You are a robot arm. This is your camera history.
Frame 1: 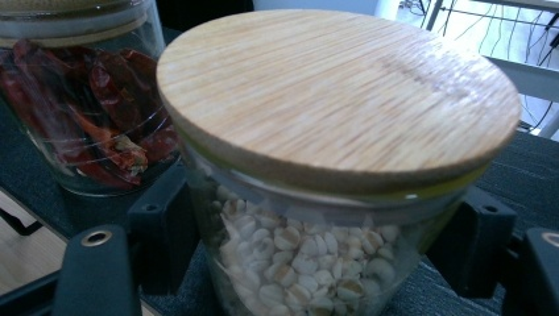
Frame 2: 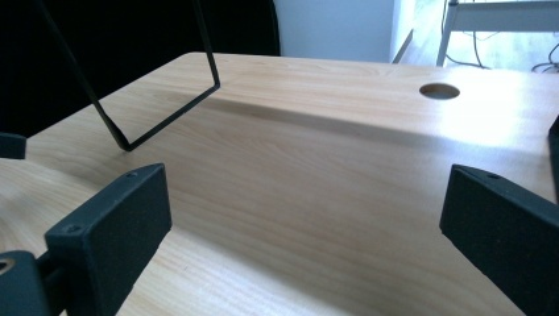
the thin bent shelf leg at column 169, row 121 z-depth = 0.347 meters
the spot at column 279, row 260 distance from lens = 0.179 meters
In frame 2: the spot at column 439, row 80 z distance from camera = 0.337 meters
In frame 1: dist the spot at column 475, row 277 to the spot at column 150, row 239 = 0.081 meters
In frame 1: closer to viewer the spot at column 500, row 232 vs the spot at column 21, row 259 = the spot at column 500, row 232
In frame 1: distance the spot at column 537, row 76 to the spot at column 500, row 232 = 1.855 meters
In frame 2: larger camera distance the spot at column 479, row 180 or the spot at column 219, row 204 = the spot at column 219, row 204
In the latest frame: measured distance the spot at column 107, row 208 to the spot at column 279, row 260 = 0.132 meters
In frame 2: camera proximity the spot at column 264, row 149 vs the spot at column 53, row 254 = the spot at column 53, row 254
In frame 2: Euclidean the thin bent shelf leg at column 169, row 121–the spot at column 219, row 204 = 0.169 meters
